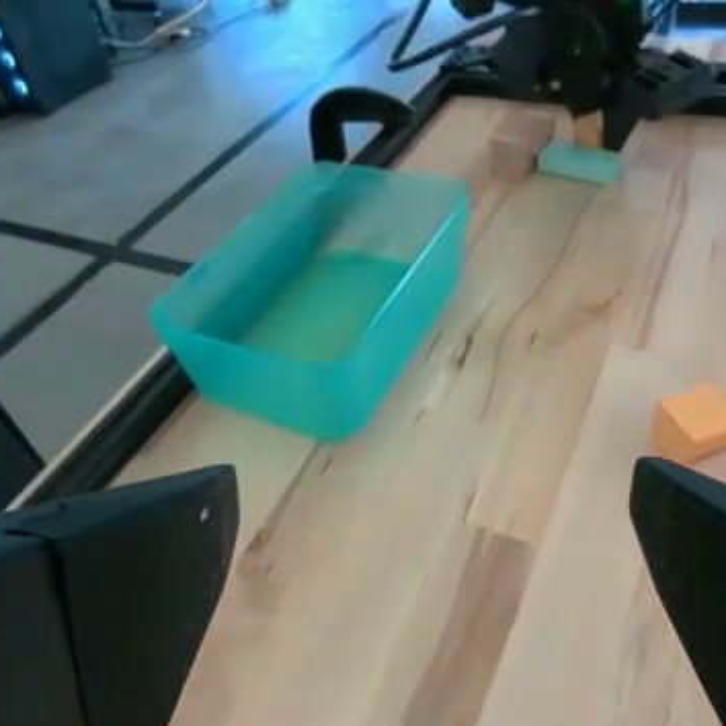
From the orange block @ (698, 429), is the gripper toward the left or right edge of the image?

left

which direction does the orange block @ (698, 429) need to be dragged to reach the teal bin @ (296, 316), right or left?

left

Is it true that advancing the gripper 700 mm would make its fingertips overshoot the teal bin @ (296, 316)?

yep

